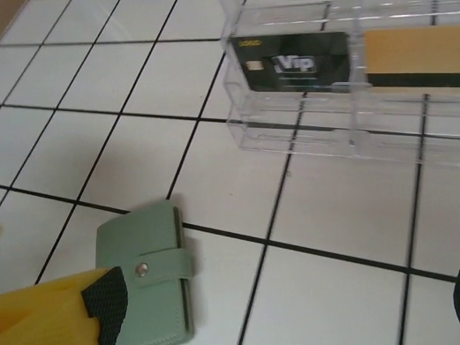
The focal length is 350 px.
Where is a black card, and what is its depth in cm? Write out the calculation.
Pixel: (305, 61)
Edges: (240, 65), (349, 60)
Size in the image = √((349 - 240)² + (65 - 60)²) = 109 px
Real size ≈ 8.5 cm
Depth = focal length · real size / size in the image = 350 · 8.5 / 109 = 27.3 cm
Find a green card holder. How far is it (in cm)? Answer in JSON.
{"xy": [141, 242], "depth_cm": 26.9}
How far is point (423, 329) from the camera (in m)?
0.206
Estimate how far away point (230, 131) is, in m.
0.314
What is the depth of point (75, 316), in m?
0.074
